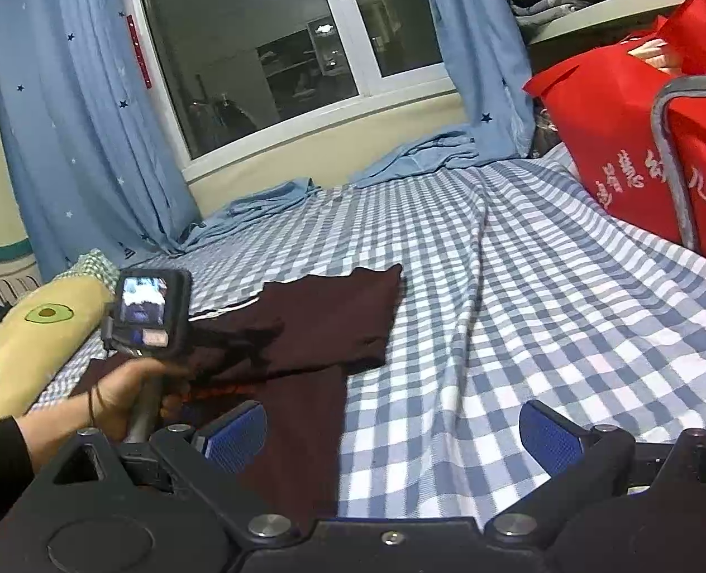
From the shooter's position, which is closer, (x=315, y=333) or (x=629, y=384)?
(x=629, y=384)

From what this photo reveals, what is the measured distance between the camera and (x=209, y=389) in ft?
1.67

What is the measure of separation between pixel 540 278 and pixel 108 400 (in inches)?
19.76

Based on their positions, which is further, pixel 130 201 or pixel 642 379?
pixel 130 201

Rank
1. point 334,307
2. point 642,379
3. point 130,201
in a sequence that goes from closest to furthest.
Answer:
point 642,379 < point 334,307 < point 130,201

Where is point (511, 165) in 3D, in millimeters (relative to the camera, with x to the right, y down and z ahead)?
(412, -323, 1015)

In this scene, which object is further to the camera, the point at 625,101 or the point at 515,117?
the point at 515,117

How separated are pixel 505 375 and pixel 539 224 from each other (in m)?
0.37

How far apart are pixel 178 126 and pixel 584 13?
1.58 m

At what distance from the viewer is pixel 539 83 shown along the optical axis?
0.60 m

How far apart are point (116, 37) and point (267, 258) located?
1.20 metres

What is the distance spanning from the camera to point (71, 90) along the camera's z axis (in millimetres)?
1305

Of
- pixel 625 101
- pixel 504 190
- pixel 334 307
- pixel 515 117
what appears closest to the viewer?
pixel 625 101

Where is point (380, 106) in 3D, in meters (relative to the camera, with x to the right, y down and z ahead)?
(0.090, -0.677, 1.465)

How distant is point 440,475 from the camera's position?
0.26 meters

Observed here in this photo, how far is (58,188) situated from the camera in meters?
1.53

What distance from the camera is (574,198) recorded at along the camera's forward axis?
2.014ft

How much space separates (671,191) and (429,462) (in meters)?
0.39

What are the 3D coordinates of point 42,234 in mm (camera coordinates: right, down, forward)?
(-1524, -269, 1608)

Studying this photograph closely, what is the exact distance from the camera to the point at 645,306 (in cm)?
35.5

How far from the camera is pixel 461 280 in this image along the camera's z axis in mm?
556

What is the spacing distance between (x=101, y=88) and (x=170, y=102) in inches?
14.06

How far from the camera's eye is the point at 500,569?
43 mm
